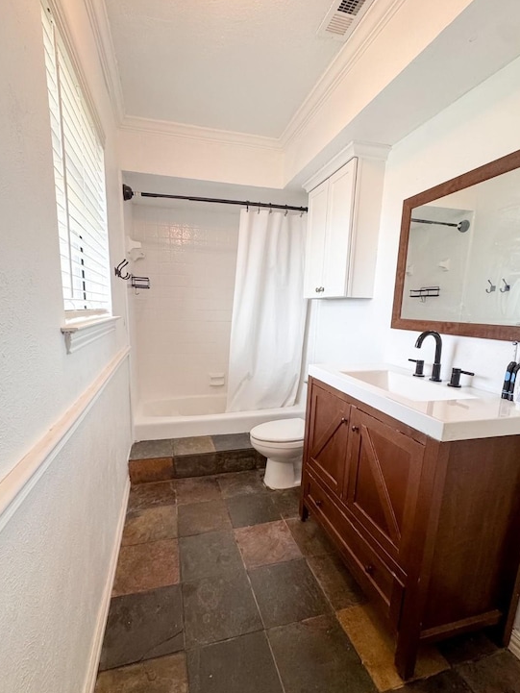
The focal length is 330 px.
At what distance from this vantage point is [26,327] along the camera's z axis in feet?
2.11

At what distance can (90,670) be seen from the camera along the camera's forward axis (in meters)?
0.97

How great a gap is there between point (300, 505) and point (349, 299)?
1378 mm

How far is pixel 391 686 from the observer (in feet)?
3.37

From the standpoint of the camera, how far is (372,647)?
1.15 m

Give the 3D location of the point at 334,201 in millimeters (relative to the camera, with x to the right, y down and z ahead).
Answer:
(468, -910, 2175)

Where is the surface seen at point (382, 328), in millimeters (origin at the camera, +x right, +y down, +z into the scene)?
(727, -97, 1987)

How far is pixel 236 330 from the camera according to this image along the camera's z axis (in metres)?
2.86

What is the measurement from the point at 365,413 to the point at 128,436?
1.66 metres

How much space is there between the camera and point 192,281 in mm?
3124

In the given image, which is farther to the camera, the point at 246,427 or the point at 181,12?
the point at 246,427

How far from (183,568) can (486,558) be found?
1.26 meters

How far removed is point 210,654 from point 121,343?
65.2 inches

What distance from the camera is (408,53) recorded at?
1.34 meters

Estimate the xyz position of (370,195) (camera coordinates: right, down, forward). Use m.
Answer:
(0.64, -0.87, 2.00)

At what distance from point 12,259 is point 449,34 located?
1.52 metres

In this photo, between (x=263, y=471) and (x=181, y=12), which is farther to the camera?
(x=263, y=471)

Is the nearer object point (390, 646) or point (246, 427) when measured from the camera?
point (390, 646)

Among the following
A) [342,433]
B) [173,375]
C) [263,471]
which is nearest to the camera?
[342,433]

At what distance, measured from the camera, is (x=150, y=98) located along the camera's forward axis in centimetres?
203

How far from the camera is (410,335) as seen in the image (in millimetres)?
1766

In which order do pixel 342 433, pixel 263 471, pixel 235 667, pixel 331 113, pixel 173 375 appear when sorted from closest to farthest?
pixel 235 667
pixel 342 433
pixel 331 113
pixel 263 471
pixel 173 375

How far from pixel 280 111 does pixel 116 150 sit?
3.47 ft
